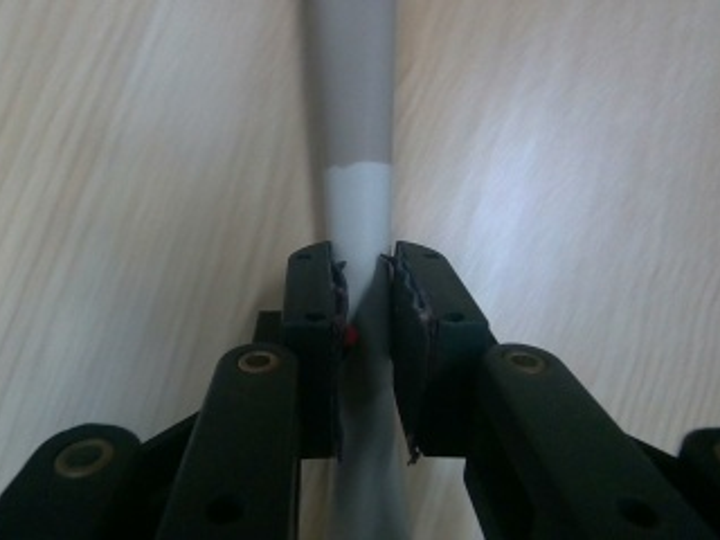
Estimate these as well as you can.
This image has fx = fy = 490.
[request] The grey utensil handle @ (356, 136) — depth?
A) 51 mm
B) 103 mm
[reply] B
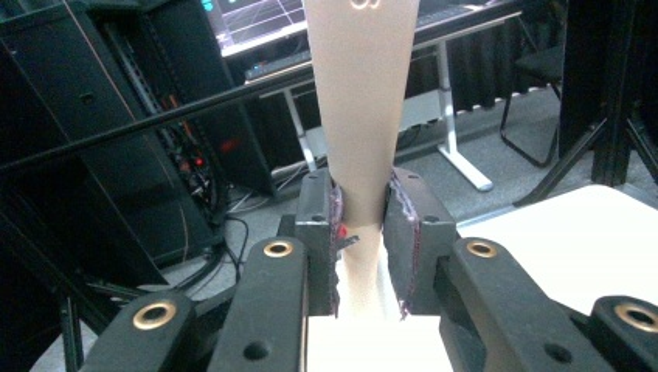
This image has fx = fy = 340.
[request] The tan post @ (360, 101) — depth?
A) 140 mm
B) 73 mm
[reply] B
